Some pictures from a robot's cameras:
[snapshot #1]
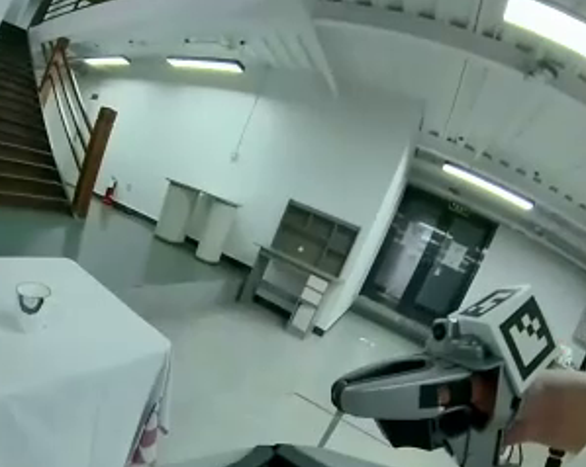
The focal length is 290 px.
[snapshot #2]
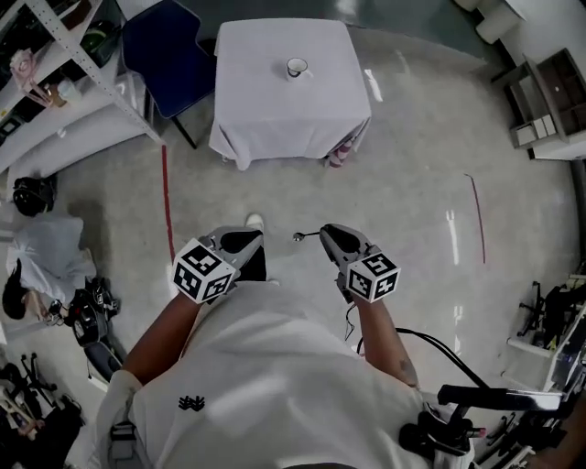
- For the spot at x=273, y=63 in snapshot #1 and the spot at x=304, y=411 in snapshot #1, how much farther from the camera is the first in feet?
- Approximately 6.2 ft
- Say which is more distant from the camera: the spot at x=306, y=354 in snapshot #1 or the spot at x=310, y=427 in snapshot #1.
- The spot at x=306, y=354 in snapshot #1
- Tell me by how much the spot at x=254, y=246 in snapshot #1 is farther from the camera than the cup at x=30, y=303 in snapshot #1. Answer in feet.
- Approximately 10.1 ft
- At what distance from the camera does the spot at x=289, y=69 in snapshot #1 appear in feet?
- Approximately 11.9 ft
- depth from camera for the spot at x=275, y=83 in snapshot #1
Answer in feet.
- Approximately 12.0 ft
